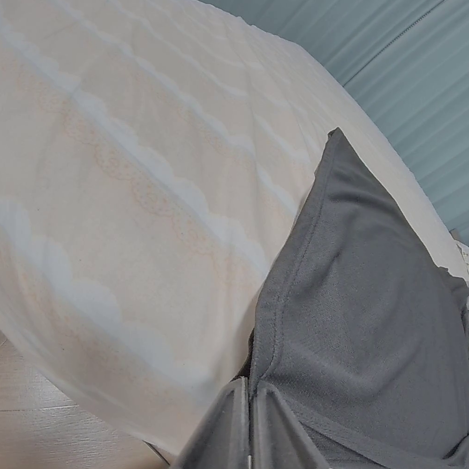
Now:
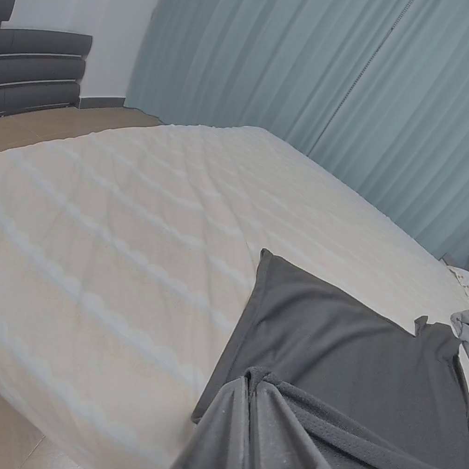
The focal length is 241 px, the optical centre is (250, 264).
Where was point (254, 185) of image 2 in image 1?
[296, 80]
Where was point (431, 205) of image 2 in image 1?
[455, 175]
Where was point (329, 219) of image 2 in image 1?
[367, 143]
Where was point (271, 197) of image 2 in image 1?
[314, 97]
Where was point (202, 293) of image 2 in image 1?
[244, 142]
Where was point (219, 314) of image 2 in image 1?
[264, 172]
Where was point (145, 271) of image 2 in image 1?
[173, 94]
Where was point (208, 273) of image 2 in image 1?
[251, 126]
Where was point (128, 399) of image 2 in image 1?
[117, 243]
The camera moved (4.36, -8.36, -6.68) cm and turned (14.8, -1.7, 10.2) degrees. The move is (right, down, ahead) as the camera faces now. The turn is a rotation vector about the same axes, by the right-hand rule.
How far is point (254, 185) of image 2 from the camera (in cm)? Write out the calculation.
In image 1: (296, 80)
Lens distortion: too large to triangulate
Depth ≈ 58.4 cm
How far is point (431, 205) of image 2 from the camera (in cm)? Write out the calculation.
In image 1: (455, 175)
Lens distortion: too large to triangulate
Depth ≈ 141.7 cm
